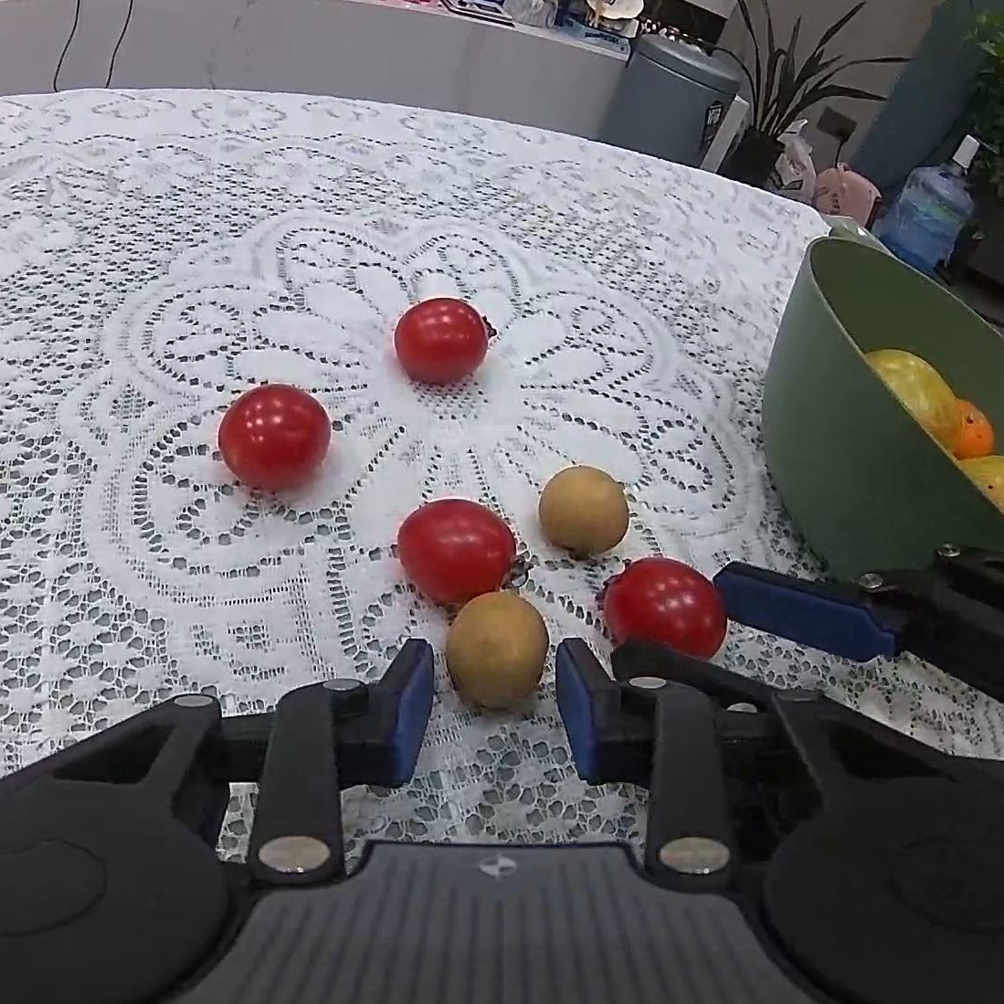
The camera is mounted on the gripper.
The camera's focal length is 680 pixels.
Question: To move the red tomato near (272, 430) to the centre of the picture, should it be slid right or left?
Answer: right

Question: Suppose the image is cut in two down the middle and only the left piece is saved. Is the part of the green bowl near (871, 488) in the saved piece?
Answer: no

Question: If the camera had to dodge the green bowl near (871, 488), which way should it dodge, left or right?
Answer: left

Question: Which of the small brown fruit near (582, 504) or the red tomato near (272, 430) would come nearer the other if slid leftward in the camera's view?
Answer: the small brown fruit

